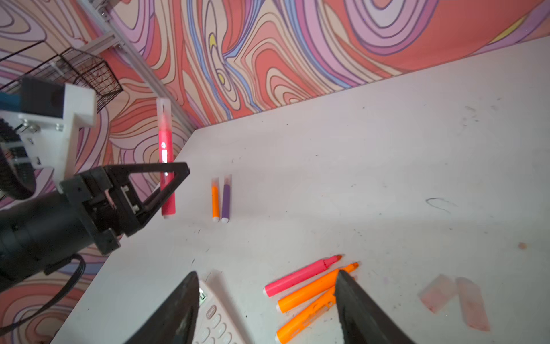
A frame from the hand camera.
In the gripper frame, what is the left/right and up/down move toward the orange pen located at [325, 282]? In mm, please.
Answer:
right 84, down 150
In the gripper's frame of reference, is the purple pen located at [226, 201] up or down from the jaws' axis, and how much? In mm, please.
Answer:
down 171
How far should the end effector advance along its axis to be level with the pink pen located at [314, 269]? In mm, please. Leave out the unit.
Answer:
121
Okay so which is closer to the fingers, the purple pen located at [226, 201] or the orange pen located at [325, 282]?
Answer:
orange pen
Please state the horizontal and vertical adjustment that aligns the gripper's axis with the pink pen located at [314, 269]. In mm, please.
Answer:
right 73, down 149
